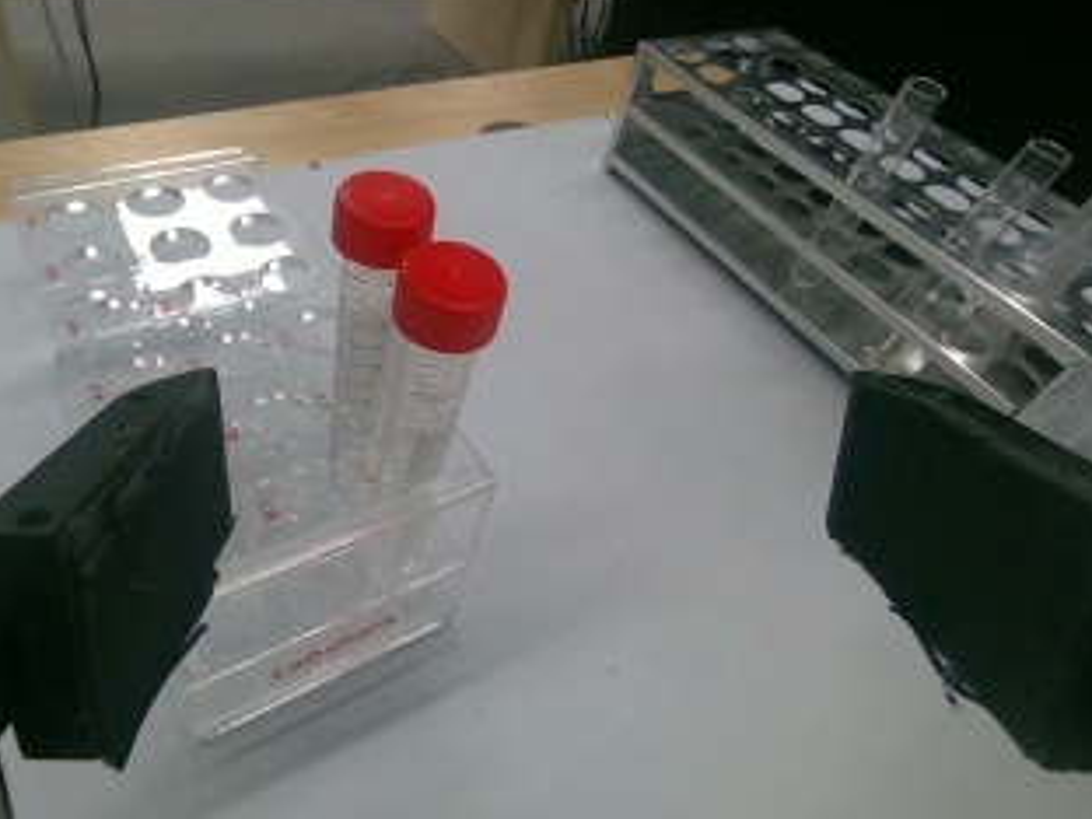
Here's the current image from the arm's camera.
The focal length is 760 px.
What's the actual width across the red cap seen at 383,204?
It measures about 0.020m.
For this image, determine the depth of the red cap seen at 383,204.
0.154m, roughly.
